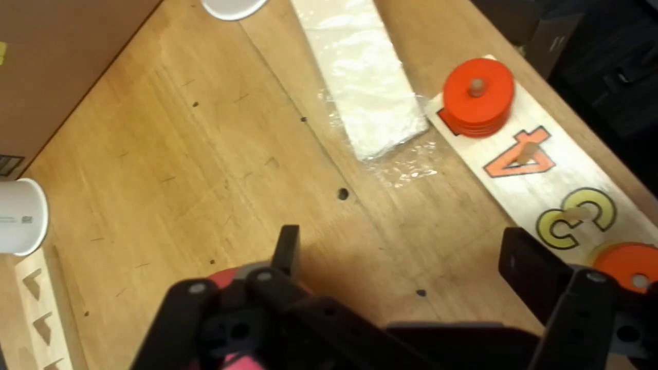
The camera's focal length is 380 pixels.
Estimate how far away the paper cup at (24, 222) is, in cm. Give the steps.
Actual size: about 8.8 cm
Edge pixels: (24, 178), (24, 256)
Size in pixels = 256 - 178 = 78 px
Depth = focal length * actual size / size in pixels = 380 * 8.8 / 78 = 42.9 cm
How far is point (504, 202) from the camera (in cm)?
23.1
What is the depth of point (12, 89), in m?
0.353
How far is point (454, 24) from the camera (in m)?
0.260
